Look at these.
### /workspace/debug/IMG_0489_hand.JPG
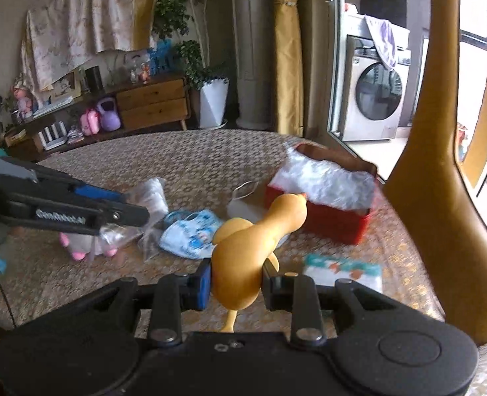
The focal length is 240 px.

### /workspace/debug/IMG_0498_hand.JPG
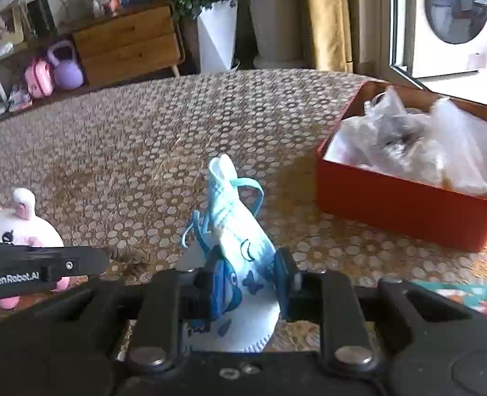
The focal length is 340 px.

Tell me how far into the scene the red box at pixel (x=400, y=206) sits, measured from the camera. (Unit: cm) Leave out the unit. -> 28
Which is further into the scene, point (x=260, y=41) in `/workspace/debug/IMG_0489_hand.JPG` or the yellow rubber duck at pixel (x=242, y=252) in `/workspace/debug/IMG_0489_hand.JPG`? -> point (x=260, y=41) in `/workspace/debug/IMG_0489_hand.JPG`
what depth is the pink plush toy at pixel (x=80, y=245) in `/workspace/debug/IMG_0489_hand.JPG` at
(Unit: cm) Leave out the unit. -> 33
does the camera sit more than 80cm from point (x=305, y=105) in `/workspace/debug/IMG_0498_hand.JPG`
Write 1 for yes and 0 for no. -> 0
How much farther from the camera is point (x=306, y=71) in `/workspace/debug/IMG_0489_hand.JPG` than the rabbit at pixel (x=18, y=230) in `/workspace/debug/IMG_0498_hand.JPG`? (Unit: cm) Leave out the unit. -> 117
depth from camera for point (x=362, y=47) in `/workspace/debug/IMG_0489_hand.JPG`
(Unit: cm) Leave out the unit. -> 129
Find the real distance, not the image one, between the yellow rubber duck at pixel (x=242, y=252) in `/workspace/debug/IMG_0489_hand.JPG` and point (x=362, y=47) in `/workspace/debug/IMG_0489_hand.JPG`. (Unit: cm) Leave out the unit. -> 176
